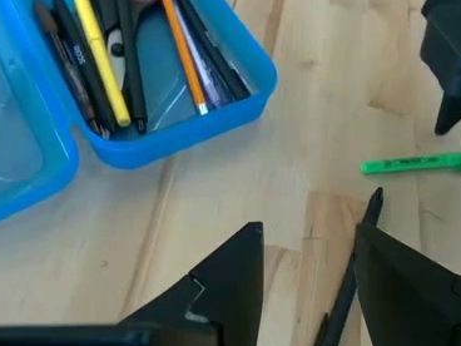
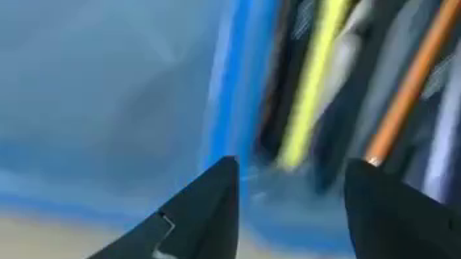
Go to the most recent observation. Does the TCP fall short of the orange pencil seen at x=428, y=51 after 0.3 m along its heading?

no

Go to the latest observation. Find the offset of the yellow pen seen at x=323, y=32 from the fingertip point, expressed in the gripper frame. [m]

0.02 m to the right, 0.01 m up and 0.12 m forward

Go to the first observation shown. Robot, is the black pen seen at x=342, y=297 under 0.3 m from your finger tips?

yes

